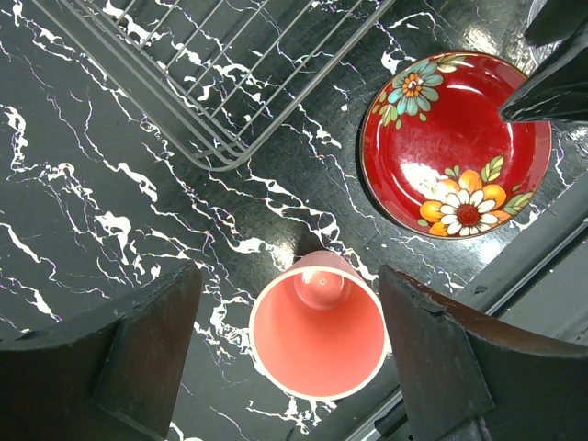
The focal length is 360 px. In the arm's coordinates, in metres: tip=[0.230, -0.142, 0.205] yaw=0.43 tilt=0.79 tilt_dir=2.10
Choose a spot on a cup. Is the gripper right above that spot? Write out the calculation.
Cup: pixel (317, 335)
Going straight down, the gripper lands at: (313, 227)
Gap right in the image: about 0.007 m
Gap up in the image: about -0.086 m
Image right, in the arm's axes = (cos(yaw), sin(yaw)) = (cos(0.43), sin(0.43)) = (0.909, 0.417)
Image up, in the arm's axes = (-sin(yaw), cos(yaw)) = (-0.417, 0.909)
Move = gap right * image right + gap up * image up = 0.007 * (0.909, 0.417) + (-0.086) * (-0.417, 0.909) = (0.042, -0.075) m
New position = tip + move = (0.230, -0.142) + (0.042, -0.075) = (0.272, -0.217) m
Length of the move = sqrt(0.042^2 + (-0.075)^2) = 0.086 m
Lined up (within 0.02 m)? 0.086 >= 0.02, so no
